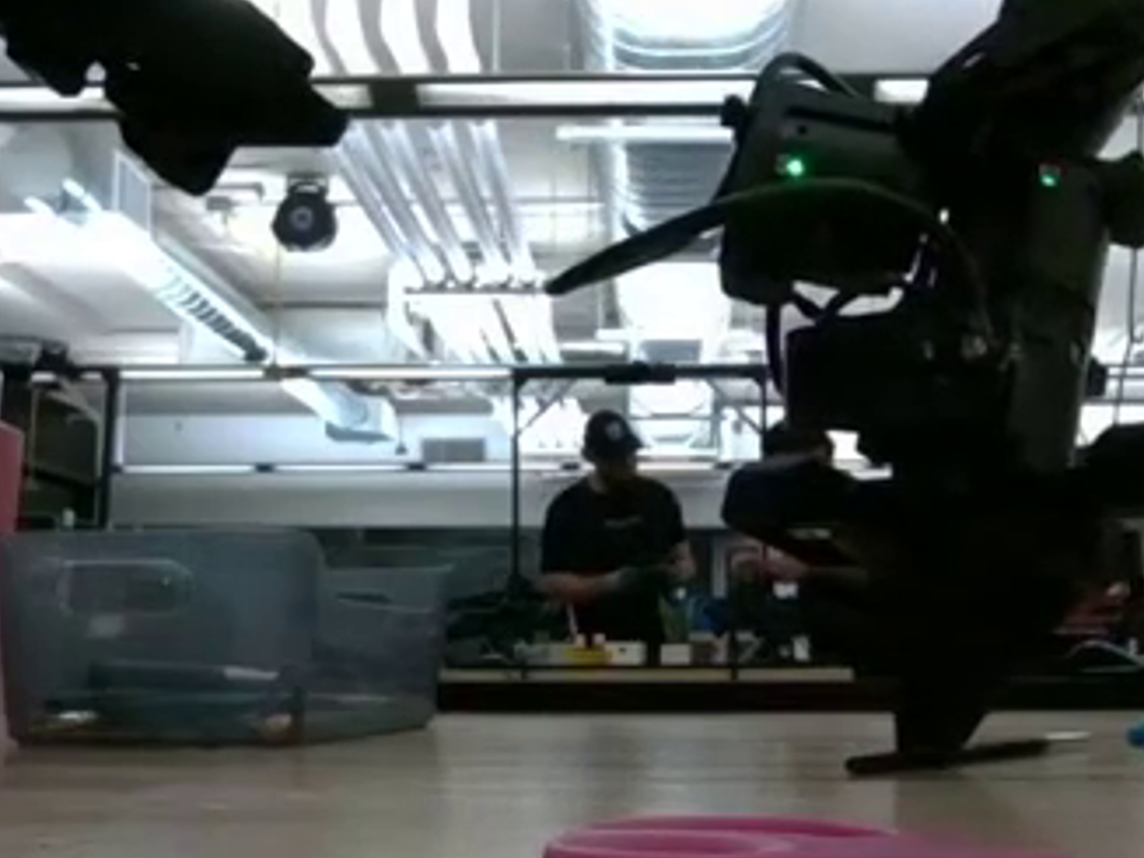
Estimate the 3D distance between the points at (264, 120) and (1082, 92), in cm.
27.5
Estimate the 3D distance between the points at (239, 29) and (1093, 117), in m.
0.274
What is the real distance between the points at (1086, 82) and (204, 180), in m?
0.328
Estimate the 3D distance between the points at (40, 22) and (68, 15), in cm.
0.9
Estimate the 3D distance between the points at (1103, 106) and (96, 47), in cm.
31.8
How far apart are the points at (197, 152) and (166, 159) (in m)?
0.031
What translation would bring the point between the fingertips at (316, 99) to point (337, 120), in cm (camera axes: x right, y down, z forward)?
0.2, 0.1, 1.7
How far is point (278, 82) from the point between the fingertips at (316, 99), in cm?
2.0
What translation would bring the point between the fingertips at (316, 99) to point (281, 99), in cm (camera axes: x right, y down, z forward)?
-1.7, -0.8, 2.0
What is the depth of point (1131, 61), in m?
0.381
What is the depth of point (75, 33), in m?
0.330
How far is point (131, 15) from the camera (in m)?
0.330
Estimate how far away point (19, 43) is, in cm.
36.7
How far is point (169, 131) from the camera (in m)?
0.389
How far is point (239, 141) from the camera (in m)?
0.389
